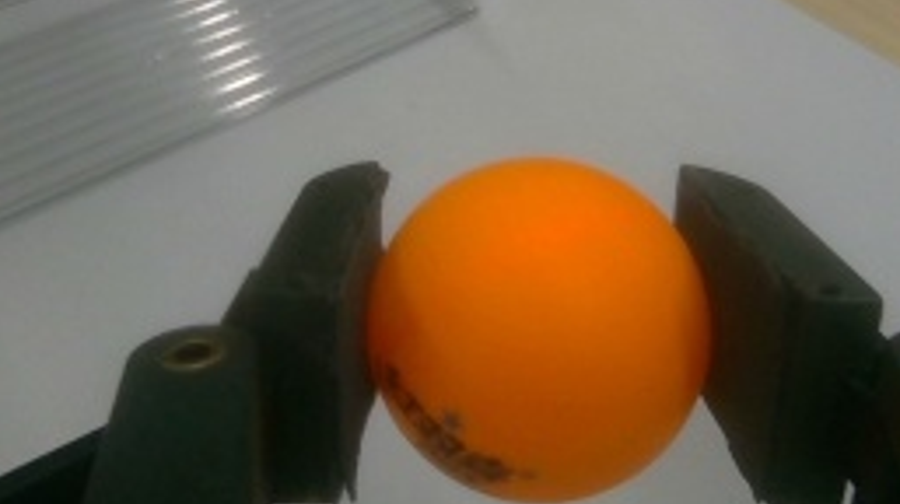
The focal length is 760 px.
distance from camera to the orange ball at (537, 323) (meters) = 0.07
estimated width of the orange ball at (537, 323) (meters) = 0.04
